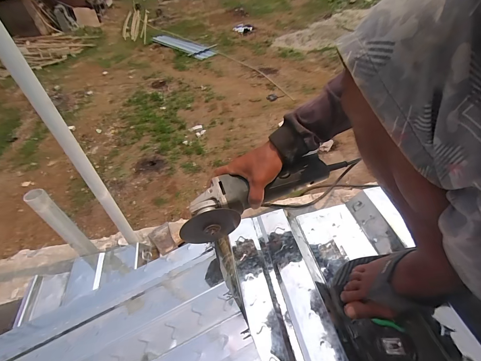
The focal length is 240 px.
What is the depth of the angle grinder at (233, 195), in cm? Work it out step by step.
Edge pixels: (178, 234), (318, 154)
Physical size: about 29.5 cm
Size in the image = sqrt((318 - 178)^2 + (234 - 154)^2) = 161 px
Depth = focal length * physical size / size in the image = 240 * 29.5 / 161 = 44.0 cm
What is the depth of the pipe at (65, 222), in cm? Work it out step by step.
Edge pixels: (30, 190), (93, 253)
Physical size: about 17.6 cm
Size in the image = sqrt((93 - 30)^2 + (253 - 190)^2) = 89 px
Depth = focal length * physical size / size in the image = 240 * 17.6 / 89 = 47.5 cm
